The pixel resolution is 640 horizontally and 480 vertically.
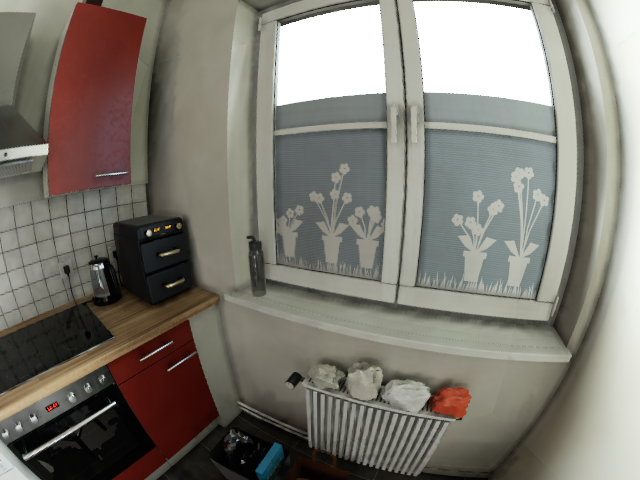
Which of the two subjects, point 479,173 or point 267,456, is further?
point 267,456

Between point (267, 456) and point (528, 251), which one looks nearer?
point (528, 251)

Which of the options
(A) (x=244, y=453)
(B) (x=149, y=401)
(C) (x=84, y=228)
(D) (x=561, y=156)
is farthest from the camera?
(C) (x=84, y=228)

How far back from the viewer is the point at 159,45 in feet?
3.454

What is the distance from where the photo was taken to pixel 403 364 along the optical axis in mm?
839

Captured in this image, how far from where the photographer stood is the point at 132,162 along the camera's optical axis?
1.165m

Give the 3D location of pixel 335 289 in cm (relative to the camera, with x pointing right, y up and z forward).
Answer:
(6.3, -20.1, 102.4)

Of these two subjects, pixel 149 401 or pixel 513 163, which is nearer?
pixel 513 163

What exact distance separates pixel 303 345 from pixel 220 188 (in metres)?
0.756

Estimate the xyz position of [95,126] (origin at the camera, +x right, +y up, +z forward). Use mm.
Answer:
(-918, 464, 684)

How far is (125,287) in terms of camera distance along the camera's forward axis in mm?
1119

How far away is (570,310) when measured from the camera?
58.1 cm

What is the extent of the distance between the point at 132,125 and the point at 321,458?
86.64 inches

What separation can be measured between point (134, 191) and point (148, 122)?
1.420 ft

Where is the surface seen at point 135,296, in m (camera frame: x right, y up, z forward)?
(-0.966, -0.296, 1.074)

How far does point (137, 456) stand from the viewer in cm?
65.2

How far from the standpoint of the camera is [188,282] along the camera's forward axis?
3.868ft

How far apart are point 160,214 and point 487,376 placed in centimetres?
176.9

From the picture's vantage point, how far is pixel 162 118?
44.33 inches

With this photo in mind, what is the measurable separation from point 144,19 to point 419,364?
76.71 inches

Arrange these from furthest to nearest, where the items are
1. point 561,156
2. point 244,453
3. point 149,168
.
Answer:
point 149,168
point 244,453
point 561,156

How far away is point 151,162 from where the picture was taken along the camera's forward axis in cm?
123.8

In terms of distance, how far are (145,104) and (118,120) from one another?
51.7cm
